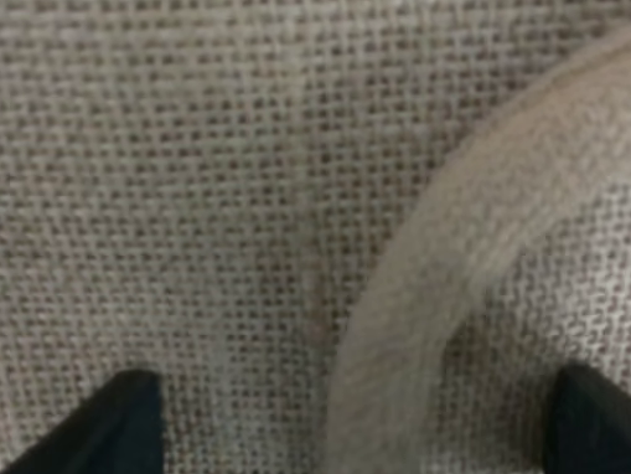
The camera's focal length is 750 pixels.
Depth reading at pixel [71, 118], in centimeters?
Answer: About 10.2 centimetres.
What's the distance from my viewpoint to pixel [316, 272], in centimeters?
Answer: About 11.1 centimetres.
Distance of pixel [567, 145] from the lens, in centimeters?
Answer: About 9.9 centimetres.
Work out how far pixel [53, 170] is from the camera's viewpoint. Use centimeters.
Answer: About 10.5 centimetres.
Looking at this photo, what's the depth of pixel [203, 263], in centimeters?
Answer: About 11.0 centimetres.
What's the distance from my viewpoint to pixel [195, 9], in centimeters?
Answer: About 9.7 centimetres.
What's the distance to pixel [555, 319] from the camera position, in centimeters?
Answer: About 11.1 centimetres.
